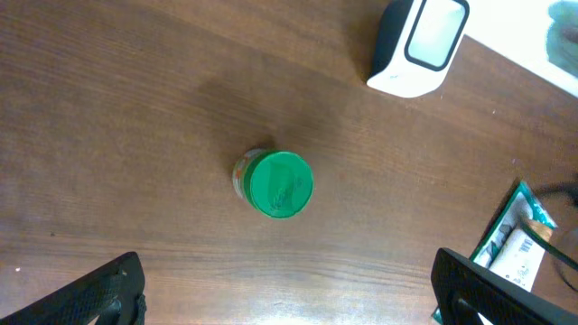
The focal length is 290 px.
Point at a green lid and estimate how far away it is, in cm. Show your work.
Position in the image: (281, 184)
Edges: (244, 184), (312, 184)
Size in the image = 312 − 244 = 68 px
Actual size ≈ 6.8 cm
Depth = focal length × actual size ÷ size in the image = 290 × 6.8 ÷ 68 = 29.0 cm
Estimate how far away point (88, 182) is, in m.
0.29
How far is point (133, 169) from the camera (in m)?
0.30
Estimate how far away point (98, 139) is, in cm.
29.0
